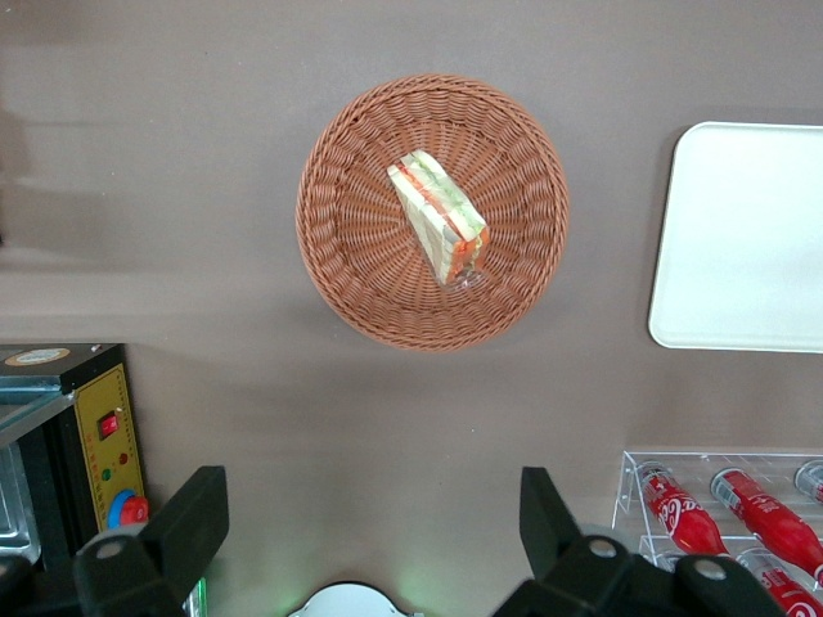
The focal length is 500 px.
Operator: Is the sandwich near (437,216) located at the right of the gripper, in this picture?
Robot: Yes
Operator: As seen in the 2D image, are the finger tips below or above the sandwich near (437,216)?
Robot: Below
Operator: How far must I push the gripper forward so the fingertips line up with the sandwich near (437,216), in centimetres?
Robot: 34.2
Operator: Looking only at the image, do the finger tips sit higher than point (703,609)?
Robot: Yes
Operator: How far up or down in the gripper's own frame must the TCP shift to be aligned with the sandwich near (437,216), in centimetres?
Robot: up by 9.3
